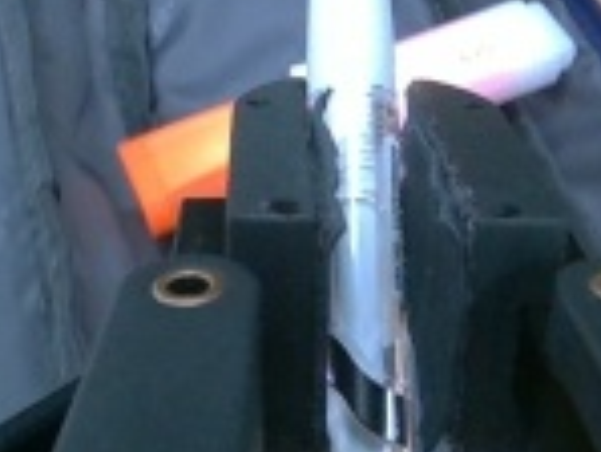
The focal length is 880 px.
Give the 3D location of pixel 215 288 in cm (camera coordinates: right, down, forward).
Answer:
(-0.7, 0.5, 7.7)

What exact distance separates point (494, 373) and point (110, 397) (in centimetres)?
4.0

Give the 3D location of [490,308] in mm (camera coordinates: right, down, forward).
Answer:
(18, 8, 85)

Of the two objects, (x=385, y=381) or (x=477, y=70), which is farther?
(x=477, y=70)

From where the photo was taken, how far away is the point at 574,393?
73 millimetres

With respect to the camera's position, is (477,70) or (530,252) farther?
(477,70)

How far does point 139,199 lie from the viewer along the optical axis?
22.0 centimetres

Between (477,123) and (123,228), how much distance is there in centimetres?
12.8

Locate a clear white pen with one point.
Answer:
(348, 30)

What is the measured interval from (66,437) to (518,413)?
0.153ft

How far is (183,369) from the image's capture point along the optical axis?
0.221 feet

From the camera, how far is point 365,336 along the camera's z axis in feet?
0.317

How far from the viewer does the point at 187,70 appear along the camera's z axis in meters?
0.245

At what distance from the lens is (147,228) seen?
21.7cm

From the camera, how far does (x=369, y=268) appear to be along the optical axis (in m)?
0.100

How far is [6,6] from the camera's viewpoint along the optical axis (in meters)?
0.208

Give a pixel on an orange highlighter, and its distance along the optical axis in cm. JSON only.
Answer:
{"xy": [490, 54], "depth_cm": 22.2}

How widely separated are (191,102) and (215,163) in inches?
1.64
